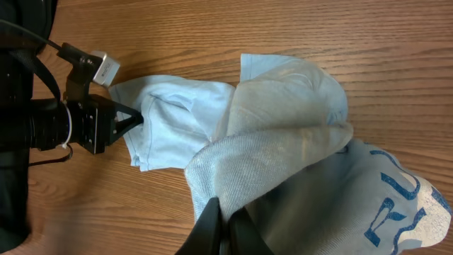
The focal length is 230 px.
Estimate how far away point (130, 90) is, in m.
0.397
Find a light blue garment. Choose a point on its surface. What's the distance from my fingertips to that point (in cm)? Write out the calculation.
Where the fingertips would meet: pixel (223, 210), depth ≈ 9.5 cm
Light blue garment: pixel (182, 105), depth ≈ 36.7 cm
Forward = object depth - fingertip depth = 36.7 - 9.5 = 27.2 cm
Right of the fingertips ≈ -6.6 cm
Down from the fingertips ≈ -6.8 cm
Distance = sqrt(forward^2 + right^2 + down^2) = sqrt(27.2^2 + (-6.6)^2 + (-6.8)^2) = 28.8 cm
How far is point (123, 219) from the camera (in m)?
0.433
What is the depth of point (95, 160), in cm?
44.8
